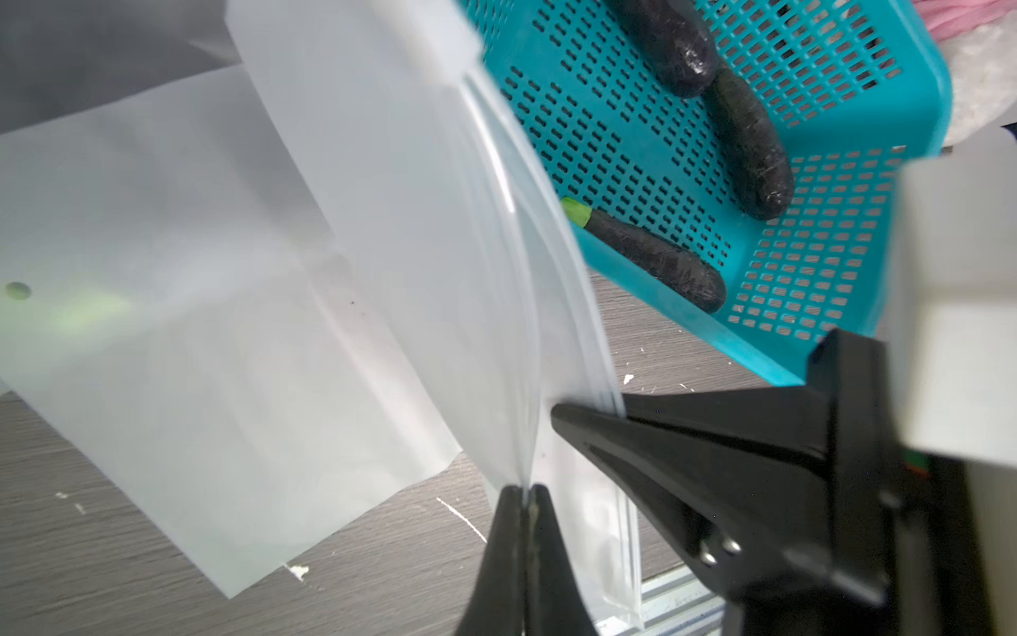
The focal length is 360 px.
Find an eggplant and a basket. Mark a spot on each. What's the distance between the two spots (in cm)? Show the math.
Eggplant: at (656, 259), depth ≈ 26.9 cm
Basket: at (604, 137), depth ≈ 28.4 cm
Gap in the image plane ≈ 10.0 cm
Depth gap = 28.4 - 26.9 = 1.5 cm
Total distance = √(gap in the image plane² + depth gap²) = √(10.0² + 1.5²) = 10.1 cm
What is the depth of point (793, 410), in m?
0.094
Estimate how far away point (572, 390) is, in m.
0.121
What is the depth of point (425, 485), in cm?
25.7
